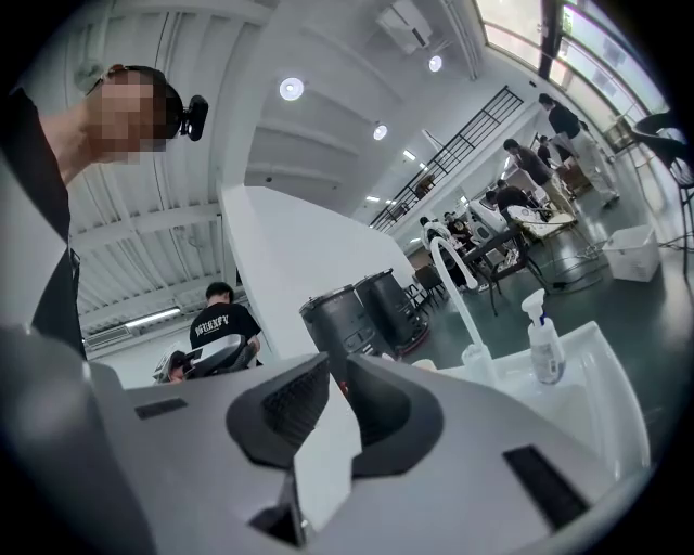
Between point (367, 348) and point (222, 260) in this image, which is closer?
point (367, 348)

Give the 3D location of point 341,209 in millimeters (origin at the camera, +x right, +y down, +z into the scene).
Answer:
(74, -3265, 7591)

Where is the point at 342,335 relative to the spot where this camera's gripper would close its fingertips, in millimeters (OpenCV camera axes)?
(30, 450, 1258)

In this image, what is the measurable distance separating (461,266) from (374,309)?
5.413 ft

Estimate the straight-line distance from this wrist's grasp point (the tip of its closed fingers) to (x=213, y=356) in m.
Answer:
0.166

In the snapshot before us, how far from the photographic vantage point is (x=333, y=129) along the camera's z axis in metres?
4.426

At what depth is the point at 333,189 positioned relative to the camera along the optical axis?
6708mm

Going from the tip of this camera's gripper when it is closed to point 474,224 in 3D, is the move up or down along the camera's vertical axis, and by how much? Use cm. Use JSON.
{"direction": "up", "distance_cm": 52.2}

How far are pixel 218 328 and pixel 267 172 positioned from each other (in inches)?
231.70

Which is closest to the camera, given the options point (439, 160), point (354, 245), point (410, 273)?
point (354, 245)

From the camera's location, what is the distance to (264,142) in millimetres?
3919

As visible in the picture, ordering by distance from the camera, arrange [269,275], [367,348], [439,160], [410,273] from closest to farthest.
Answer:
[269,275] → [367,348] → [410,273] → [439,160]

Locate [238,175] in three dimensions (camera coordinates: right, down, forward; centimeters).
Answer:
(-94.4, -95.3, 124.0)

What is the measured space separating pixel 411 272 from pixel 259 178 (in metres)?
5.754

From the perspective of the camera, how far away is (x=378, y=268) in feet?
10.522

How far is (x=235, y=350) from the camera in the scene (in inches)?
6.97

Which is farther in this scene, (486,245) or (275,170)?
(275,170)

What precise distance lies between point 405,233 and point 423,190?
177.3 centimetres

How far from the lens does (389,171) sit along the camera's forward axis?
6393 mm

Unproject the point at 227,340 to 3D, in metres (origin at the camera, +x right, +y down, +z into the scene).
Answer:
(-0.143, 0.082, 0.178)

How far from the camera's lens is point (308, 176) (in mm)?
5694

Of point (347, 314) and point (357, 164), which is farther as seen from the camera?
point (357, 164)

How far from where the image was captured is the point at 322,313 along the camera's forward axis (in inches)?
56.42

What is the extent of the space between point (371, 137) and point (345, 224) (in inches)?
180.10

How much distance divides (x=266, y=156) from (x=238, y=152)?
4.626 metres

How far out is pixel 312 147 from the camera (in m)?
4.794

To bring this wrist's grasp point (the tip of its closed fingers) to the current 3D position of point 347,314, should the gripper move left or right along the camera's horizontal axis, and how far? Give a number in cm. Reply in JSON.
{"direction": "right", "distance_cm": 8.1}
